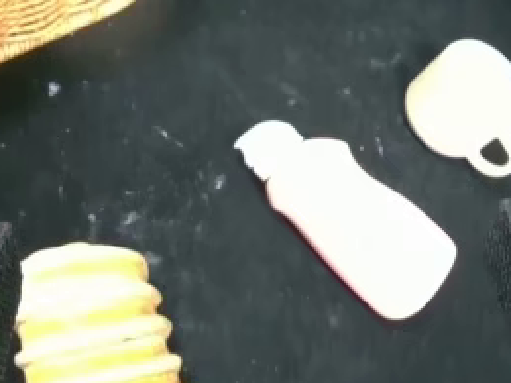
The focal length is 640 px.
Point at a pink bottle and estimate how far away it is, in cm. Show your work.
Pixel: (374, 236)
Edge pixels: (262, 124), (433, 295)
Size in the image = sqrt((433 - 262)**2 + (295 - 124)**2) = 242 px
Real size ~ 11.5 cm
Depth = focal length * real size / size in the image = 640 * 11.5 / 242 = 30.4 cm
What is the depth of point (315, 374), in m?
0.298
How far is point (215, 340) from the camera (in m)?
0.288
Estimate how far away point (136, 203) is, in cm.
29.7
